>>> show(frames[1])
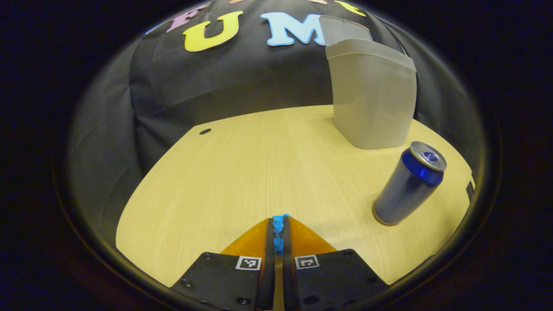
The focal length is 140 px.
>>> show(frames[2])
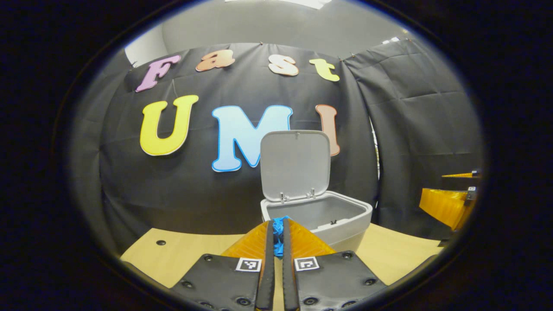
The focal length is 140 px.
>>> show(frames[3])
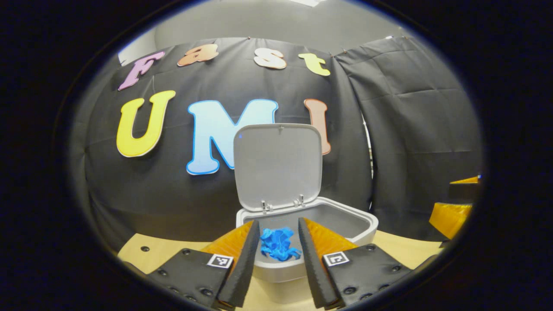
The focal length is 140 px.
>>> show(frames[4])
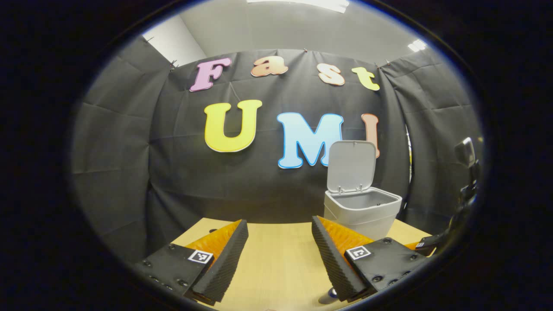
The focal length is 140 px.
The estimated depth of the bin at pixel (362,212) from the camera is 10.7 in.
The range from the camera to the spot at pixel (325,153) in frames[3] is 29.1 in.
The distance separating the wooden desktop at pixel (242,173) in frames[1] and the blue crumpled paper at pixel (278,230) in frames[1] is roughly 7.5 in.
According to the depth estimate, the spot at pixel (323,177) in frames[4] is 30.2 in from the camera.
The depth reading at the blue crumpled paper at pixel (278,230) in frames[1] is 4.3 in.
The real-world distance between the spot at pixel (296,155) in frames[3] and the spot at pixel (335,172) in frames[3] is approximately 21.3 in.
